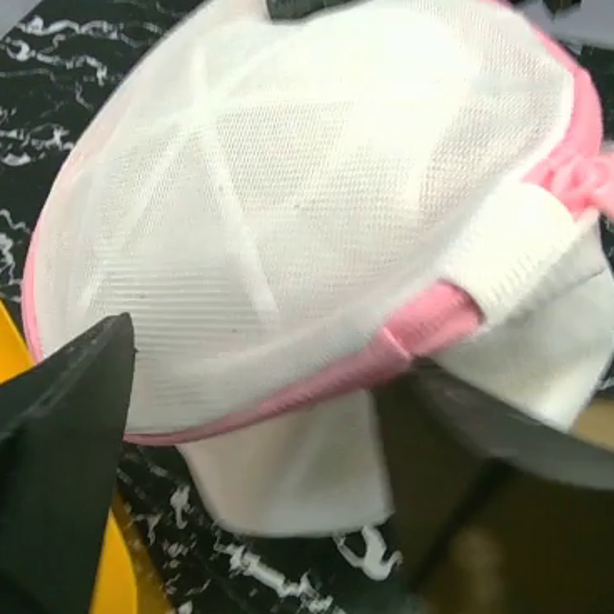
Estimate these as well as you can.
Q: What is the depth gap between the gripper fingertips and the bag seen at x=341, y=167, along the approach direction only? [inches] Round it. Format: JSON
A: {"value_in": 1}
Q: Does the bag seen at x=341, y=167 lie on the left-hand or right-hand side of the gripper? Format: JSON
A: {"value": "right"}
